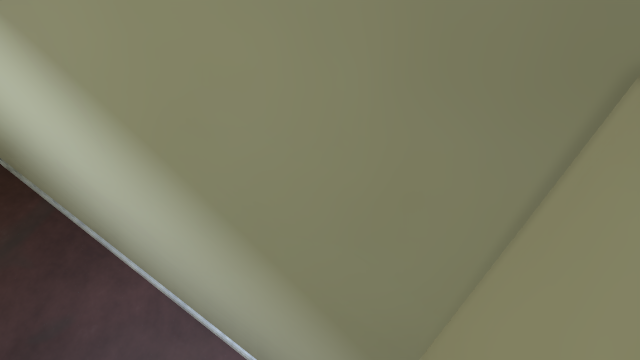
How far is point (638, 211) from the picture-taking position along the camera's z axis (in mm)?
64

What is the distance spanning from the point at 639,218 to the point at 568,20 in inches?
4.14

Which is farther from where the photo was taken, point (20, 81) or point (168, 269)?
point (168, 269)

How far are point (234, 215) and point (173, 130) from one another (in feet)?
0.408

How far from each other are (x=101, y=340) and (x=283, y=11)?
196.9 centimetres

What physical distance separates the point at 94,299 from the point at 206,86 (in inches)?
74.78

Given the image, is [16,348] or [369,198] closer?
[369,198]

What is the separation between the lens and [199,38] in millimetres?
292

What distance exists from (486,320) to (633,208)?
94 mm

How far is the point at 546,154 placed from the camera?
19.2 centimetres

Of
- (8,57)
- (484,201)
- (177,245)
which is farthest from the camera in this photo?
(177,245)

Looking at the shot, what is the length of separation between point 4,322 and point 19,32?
5.954ft

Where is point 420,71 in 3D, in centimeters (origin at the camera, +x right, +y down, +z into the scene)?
(4.0, -4.3, 20.0)

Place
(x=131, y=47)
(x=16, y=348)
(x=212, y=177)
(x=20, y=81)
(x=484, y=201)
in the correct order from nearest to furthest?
1. (x=484, y=201)
2. (x=131, y=47)
3. (x=212, y=177)
4. (x=20, y=81)
5. (x=16, y=348)

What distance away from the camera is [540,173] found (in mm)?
201

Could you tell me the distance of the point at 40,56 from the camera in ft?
1.765

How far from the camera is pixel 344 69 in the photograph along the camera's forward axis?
0.230 meters

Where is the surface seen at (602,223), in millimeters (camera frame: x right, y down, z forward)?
(44, 7, 79)

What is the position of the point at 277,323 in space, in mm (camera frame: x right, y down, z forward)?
(-75, 253, 887)

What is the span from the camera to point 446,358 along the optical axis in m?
0.208

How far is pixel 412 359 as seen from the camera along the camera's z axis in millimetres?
521

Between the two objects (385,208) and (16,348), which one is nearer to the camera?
(385,208)

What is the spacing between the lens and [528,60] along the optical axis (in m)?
0.165
